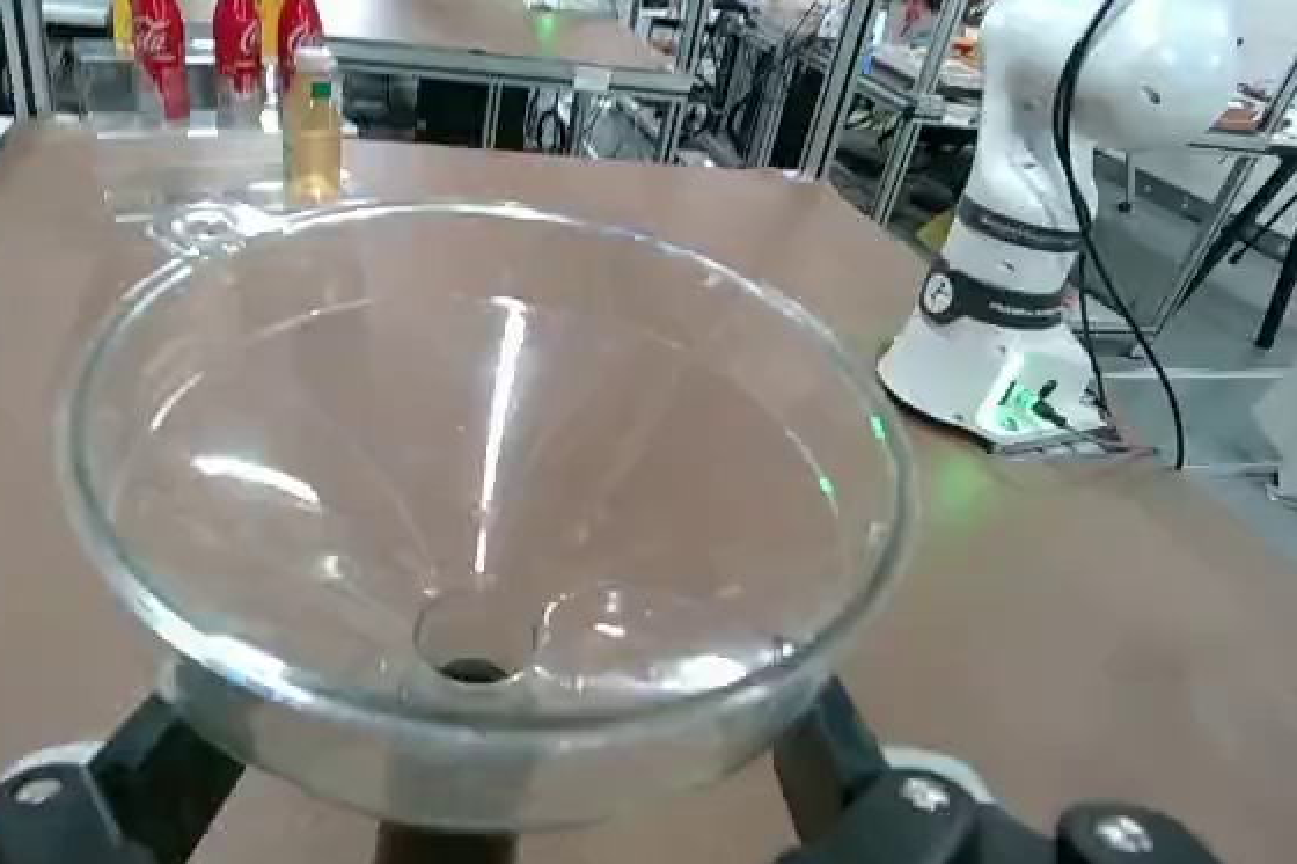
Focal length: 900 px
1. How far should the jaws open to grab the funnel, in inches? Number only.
4.3
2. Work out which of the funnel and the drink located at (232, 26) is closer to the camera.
funnel
